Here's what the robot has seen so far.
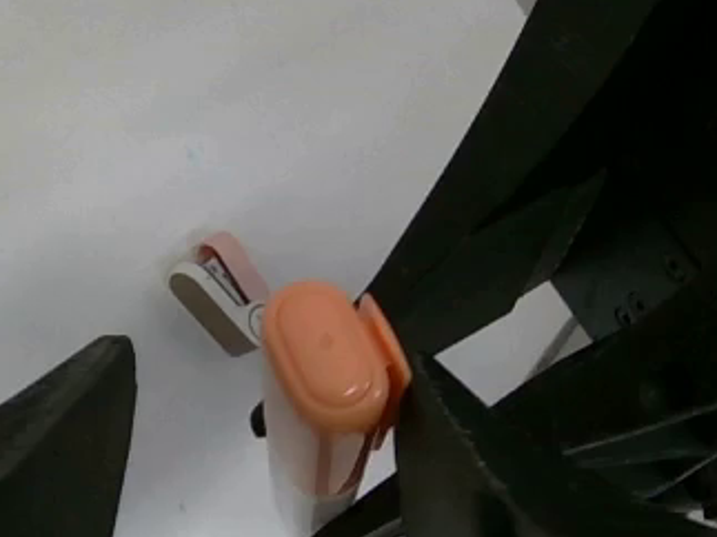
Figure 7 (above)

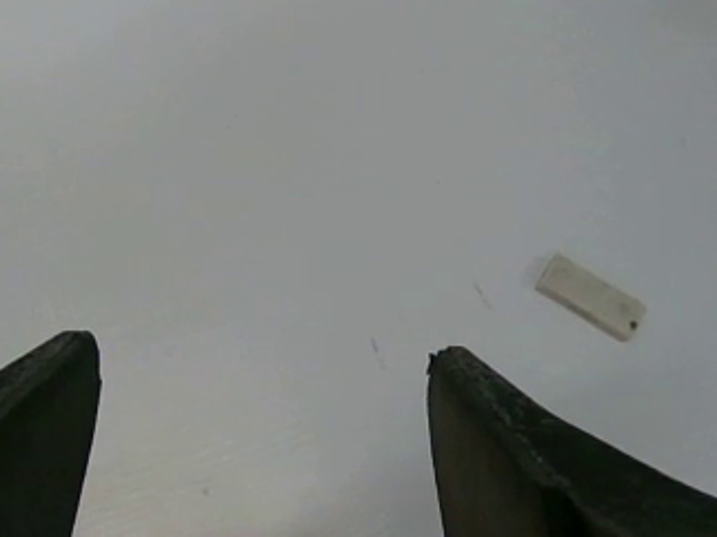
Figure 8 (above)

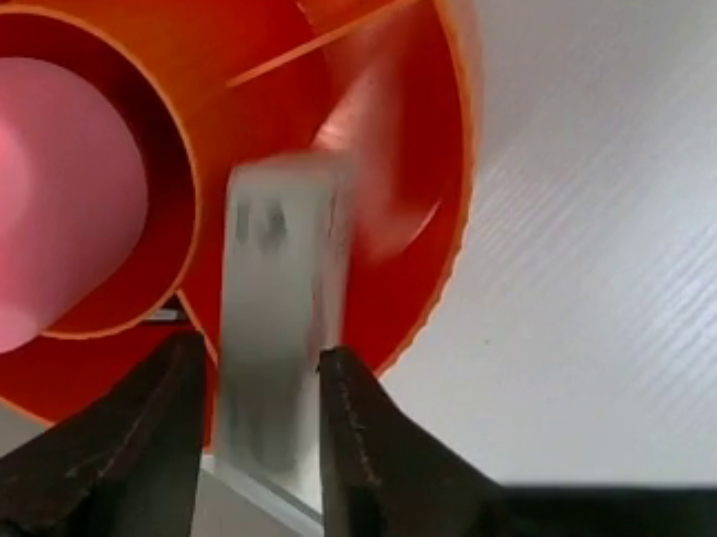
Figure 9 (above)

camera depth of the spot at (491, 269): 27.0 cm
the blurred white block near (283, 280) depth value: 14.4 cm
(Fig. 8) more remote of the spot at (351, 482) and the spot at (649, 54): the spot at (649, 54)
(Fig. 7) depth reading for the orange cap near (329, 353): 12.2 cm
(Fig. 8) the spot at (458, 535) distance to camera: 12.0 cm
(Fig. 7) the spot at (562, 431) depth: 15.0 cm
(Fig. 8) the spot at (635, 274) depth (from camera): 48.0 cm
